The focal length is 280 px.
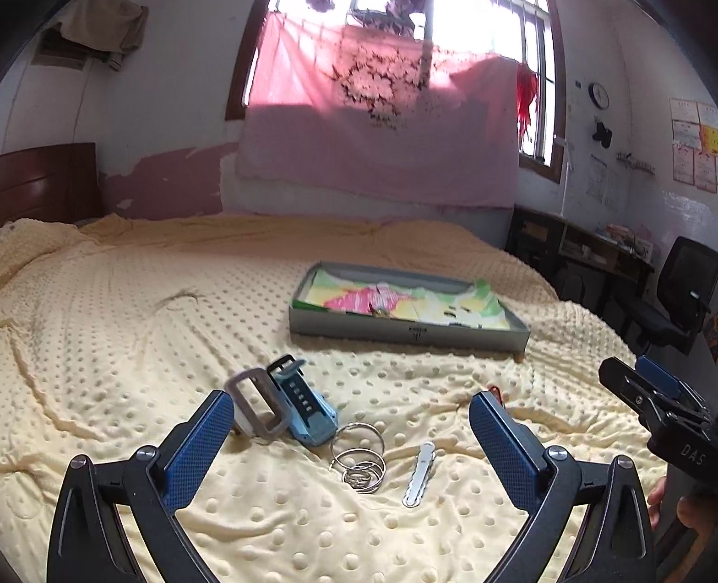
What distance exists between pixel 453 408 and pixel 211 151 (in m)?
1.409

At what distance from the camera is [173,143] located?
1.048 meters

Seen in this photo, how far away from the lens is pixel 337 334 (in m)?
0.353

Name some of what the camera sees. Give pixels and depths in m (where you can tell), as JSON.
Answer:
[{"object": "shallow grey box", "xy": [408, 332], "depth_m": 0.350}, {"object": "silver hair clip", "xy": [419, 472], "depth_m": 0.182}, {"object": "black chair", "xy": [677, 297]}]

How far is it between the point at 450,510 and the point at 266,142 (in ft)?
4.447

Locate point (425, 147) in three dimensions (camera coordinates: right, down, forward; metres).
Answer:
(0.306, -0.665, 1.151)

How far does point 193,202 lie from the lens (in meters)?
1.180

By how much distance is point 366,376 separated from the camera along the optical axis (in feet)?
0.951

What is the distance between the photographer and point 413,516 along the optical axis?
14.2cm

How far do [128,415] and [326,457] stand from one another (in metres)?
0.173

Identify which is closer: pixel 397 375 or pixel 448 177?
pixel 397 375

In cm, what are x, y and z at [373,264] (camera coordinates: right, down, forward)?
(4.5, -8.3, 87.3)

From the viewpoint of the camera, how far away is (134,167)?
1050 mm

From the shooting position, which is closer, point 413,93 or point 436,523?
point 436,523

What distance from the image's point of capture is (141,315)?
13.17 inches

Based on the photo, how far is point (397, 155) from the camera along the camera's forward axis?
3.815 feet

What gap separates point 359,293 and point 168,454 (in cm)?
45.9
